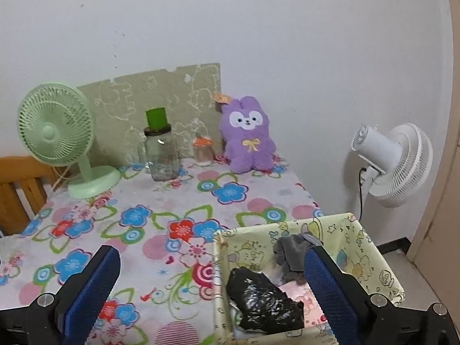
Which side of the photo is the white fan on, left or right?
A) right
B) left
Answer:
A)
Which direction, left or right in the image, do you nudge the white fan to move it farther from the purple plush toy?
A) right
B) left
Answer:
A)
